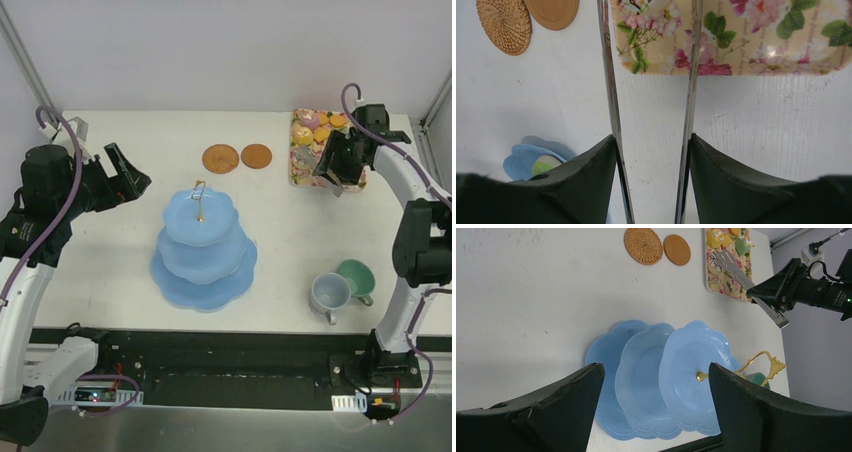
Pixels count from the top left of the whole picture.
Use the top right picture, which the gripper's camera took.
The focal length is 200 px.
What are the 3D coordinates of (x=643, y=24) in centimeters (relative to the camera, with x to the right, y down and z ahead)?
(-1.2, -9.8, 21.9)

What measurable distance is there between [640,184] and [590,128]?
0.118 metres

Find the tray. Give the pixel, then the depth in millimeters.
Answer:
[754,51], 187 millimeters

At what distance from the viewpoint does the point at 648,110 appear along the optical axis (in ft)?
0.853

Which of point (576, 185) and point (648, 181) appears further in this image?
point (648, 181)

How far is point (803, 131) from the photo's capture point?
0.647 feet

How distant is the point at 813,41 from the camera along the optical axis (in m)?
0.167

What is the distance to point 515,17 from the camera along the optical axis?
0.937 feet

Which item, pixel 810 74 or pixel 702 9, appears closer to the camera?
pixel 810 74

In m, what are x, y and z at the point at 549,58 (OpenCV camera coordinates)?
(-0.154, -0.082, 0.296)

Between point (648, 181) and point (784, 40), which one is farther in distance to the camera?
point (648, 181)

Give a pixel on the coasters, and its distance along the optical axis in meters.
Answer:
(503,21), 0.298 meters

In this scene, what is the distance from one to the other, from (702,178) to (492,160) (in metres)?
0.583

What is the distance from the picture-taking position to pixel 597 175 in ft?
0.310

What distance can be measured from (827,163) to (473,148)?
2.363ft

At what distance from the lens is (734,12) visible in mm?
181

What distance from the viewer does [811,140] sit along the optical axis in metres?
0.197

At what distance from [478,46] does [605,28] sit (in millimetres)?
276

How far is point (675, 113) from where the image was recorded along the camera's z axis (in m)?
0.246
